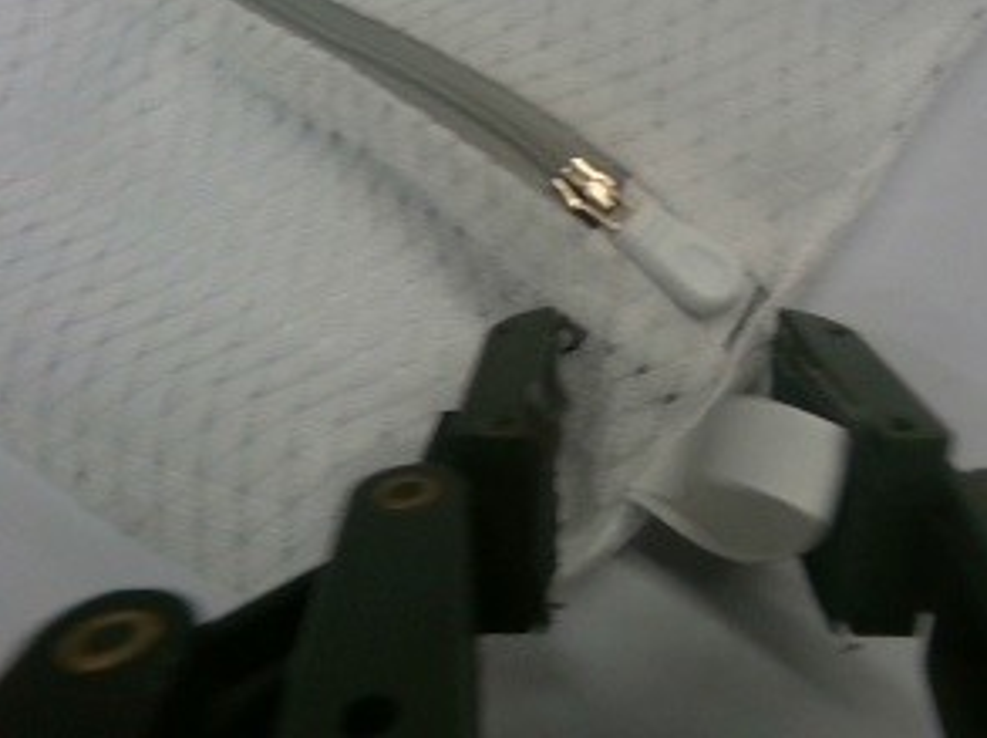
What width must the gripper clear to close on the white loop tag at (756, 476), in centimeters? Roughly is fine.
2 centimeters

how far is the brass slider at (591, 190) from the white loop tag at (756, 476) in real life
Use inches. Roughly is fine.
2 inches

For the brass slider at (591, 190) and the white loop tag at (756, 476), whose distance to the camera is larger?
The brass slider

